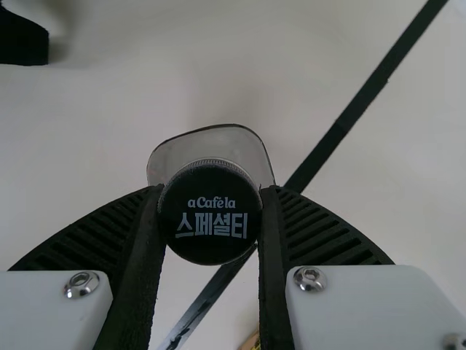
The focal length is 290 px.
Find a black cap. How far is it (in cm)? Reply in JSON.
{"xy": [209, 204], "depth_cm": 10.3}
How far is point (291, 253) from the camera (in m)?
0.079
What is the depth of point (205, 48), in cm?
29.3
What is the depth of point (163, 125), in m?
0.289
